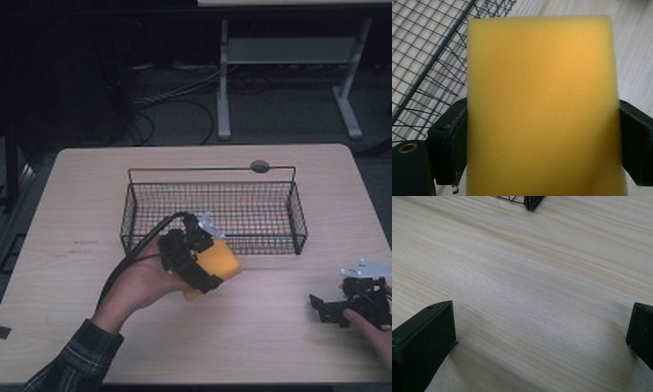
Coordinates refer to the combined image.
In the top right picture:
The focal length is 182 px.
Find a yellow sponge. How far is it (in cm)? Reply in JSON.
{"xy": [542, 104], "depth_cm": 7.7}
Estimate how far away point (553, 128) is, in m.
0.08
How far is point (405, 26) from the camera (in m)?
0.21
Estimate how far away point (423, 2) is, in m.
0.22
